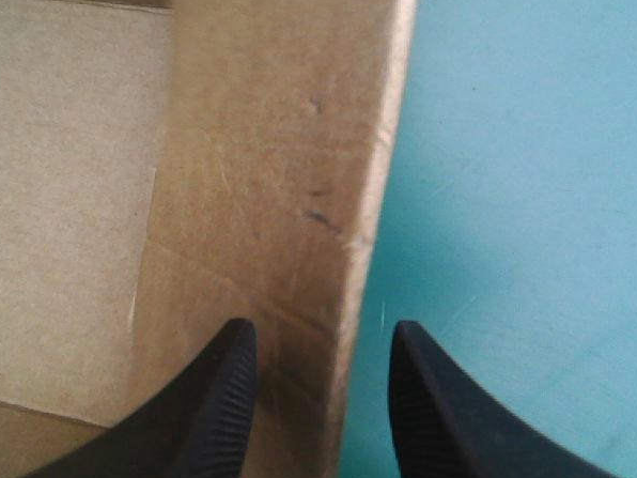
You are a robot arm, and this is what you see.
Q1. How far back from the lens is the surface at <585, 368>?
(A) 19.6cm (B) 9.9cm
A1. A

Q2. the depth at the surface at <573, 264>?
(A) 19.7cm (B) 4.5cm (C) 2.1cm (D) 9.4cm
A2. A

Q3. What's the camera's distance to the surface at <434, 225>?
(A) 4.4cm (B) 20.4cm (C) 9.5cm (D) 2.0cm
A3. B

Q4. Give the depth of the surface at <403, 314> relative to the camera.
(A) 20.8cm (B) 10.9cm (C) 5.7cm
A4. A

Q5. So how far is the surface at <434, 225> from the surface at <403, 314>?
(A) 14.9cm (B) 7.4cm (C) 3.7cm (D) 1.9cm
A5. C

